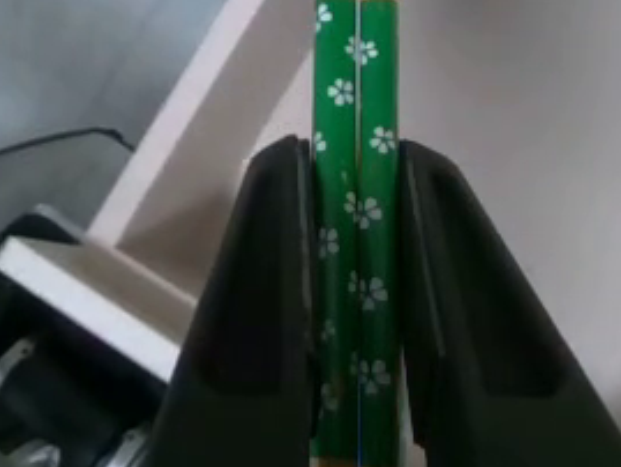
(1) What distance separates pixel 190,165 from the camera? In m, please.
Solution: In camera coordinates, pixel 190,165 has a depth of 0.416m.
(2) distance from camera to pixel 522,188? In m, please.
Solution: The distance from the camera to pixel 522,188 comes out to 0.491m.
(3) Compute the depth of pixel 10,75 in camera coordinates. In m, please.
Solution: The distance from the camera to pixel 10,75 comes out to 0.970m.
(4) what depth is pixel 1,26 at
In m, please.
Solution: Pixel 1,26 lies at roughly 0.976m from the camera.
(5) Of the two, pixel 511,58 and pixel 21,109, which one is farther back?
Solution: Seen from the camera, of pixel 511,58 and pixel 21,109 the further one is pixel 21,109.
